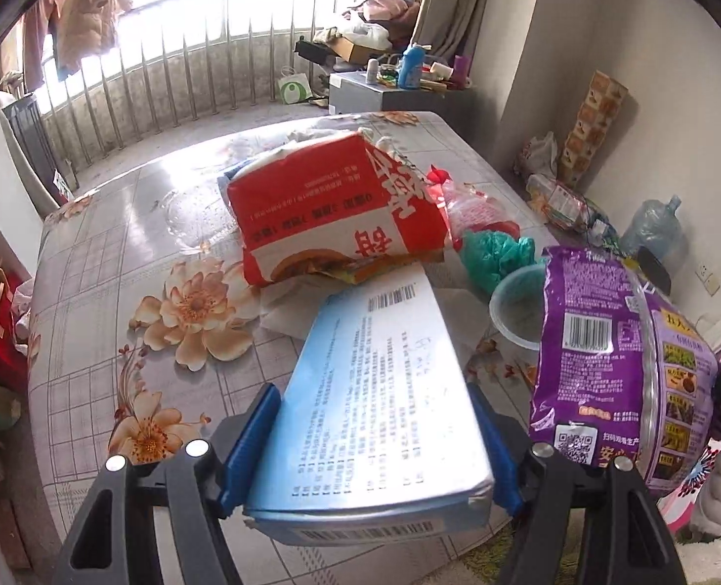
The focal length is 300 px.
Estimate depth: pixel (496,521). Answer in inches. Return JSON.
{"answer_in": 6.0}
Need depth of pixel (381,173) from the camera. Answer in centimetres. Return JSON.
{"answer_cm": 17.8}
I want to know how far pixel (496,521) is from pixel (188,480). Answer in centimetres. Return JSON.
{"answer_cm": 20.7}
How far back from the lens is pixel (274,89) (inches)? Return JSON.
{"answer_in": 71.6}
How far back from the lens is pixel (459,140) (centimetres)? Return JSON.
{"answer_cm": 47.8}
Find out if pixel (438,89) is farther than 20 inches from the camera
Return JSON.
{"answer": true}
